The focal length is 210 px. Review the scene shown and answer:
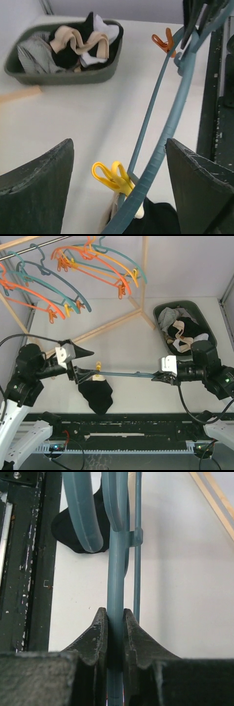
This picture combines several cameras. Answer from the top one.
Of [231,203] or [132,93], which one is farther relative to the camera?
[132,93]

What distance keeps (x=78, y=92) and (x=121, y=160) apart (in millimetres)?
251

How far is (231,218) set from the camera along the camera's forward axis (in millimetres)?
61

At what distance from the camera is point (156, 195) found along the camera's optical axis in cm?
42.0

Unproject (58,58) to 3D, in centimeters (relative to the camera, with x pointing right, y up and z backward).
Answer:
(-16.4, 16.4, -59.4)

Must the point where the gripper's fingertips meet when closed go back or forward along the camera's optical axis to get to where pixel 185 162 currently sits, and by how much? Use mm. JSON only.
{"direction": "back", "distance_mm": 48}

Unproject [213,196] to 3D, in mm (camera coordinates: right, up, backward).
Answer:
(34, -28, -72)

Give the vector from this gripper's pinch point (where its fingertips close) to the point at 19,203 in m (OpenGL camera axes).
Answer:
(-0.035, -0.011, 0.079)

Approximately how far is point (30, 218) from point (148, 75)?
573mm

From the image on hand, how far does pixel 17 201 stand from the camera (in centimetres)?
6.9

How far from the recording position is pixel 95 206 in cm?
42.4

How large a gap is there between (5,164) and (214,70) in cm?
60.8

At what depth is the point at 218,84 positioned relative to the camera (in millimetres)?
561

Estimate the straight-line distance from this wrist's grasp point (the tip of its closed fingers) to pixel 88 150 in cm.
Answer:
36.4

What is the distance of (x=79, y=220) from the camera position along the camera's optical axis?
1.355 feet

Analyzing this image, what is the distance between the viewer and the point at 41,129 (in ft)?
1.817

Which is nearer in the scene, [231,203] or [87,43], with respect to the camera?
[231,203]

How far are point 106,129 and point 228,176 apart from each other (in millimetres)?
452

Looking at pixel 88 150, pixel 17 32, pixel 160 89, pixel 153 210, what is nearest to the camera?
pixel 153 210

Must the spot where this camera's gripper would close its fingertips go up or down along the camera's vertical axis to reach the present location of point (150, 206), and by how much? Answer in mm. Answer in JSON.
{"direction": "down", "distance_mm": 151}

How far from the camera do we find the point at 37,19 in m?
0.898

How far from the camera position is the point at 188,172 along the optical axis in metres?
0.099

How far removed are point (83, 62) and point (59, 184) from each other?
1.742 feet

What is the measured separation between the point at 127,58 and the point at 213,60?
26.0cm

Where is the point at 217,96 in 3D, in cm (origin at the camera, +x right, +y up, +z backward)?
(26.3, 5.4, -54.1)

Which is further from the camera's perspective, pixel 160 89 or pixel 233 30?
pixel 233 30

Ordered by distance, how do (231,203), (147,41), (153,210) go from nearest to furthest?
(231,203) → (153,210) → (147,41)
